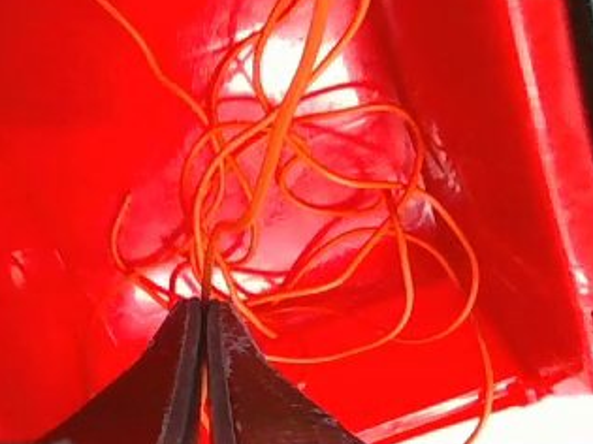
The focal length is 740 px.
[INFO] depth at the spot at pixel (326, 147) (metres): 0.194
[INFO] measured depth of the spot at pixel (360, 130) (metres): 0.193
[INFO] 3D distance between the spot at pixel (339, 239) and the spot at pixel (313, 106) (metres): 0.038
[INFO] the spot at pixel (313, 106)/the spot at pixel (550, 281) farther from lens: spot at pixel (313, 106)
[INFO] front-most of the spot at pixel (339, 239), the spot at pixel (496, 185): spot at pixel (496, 185)
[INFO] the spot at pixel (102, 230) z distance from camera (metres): 0.191
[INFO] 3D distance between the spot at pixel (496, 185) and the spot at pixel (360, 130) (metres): 0.053
